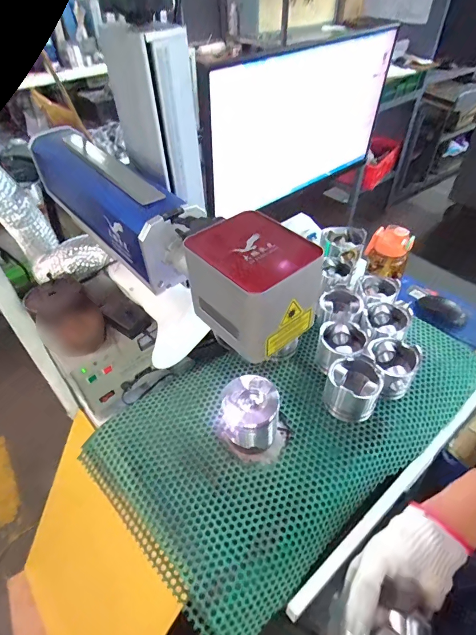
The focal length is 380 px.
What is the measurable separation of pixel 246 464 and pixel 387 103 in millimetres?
2361

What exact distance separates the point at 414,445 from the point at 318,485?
0.706 feet

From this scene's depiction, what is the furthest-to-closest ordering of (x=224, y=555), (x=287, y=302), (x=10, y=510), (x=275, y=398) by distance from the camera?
(x=10, y=510) → (x=275, y=398) → (x=224, y=555) → (x=287, y=302)

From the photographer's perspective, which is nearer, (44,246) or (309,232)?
(44,246)

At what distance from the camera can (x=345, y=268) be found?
930 mm

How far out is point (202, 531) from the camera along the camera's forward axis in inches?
22.11

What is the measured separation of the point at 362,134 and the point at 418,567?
41.80 inches

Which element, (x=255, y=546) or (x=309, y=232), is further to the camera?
(x=309, y=232)

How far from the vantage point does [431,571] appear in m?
0.358

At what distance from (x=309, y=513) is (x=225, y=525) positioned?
13.0cm

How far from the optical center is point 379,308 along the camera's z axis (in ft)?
2.645

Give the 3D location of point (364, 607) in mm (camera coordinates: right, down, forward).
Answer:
(114, 261, 340)

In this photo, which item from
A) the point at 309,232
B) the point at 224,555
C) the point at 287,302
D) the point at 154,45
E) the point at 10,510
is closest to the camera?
the point at 287,302

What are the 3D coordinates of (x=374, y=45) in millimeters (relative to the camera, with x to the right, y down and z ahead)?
(275, -545, 758)

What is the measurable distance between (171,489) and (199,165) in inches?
20.93

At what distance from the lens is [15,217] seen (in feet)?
2.516

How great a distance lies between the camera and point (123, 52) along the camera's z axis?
512 millimetres

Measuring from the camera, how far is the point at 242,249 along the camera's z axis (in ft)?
1.246

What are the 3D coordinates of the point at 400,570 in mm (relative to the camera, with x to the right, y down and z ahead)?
(154, 238, 356)

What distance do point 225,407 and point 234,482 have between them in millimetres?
129

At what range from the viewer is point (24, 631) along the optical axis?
3.586 feet

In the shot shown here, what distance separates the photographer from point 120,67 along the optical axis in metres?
0.538
